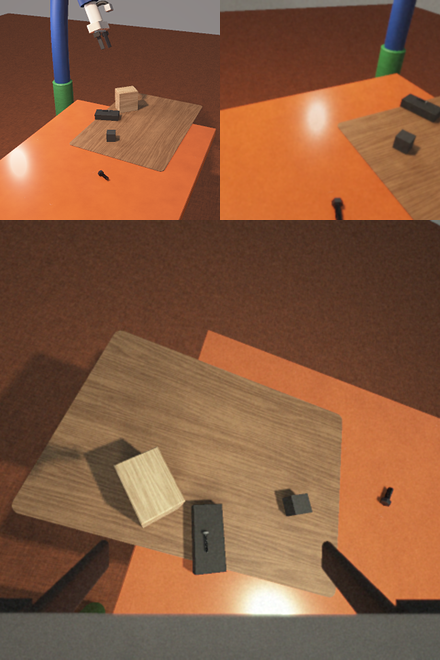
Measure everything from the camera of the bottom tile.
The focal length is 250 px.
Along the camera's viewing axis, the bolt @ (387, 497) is 45.4 cm out.
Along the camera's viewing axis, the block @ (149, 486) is 28.2 cm out.
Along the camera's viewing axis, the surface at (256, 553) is 36.6 cm out.
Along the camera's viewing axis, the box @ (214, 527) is 34.2 cm out.
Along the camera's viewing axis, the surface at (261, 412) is 46.2 cm out.
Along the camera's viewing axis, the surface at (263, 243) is 212.2 cm out.
